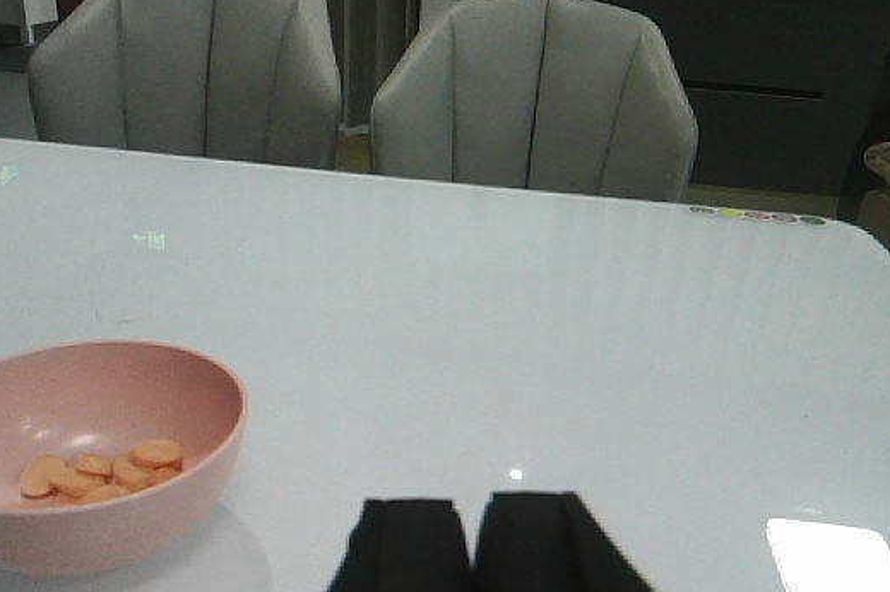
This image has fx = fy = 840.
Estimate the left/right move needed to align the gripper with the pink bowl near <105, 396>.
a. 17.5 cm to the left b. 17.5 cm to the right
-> a
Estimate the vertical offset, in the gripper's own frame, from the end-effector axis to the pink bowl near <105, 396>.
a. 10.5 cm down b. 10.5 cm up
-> a
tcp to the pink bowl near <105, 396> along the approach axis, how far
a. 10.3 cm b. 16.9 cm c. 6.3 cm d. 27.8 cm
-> d
